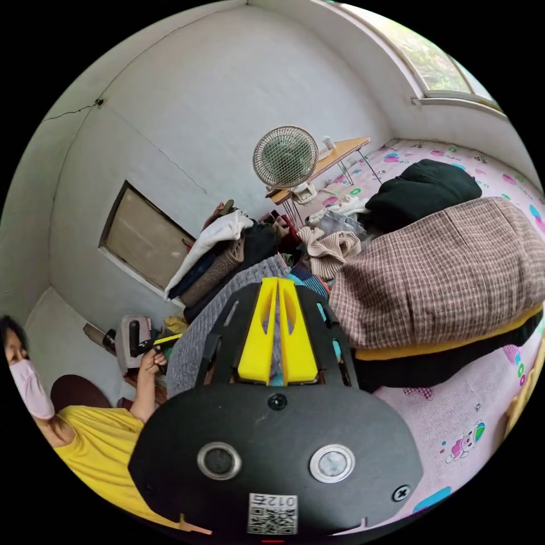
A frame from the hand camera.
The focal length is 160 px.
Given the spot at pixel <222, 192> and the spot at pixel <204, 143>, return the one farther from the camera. the spot at pixel <222, 192>
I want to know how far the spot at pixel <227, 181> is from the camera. about 5.4 feet
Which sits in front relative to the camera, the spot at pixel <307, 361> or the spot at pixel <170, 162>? the spot at pixel <307, 361>
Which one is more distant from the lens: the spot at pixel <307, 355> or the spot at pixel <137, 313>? the spot at pixel <137, 313>
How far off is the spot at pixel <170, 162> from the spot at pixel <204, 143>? about 1.5 feet
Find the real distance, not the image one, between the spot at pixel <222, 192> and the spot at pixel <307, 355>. about 6.8 feet
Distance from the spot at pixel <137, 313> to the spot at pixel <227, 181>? about 8.4 feet
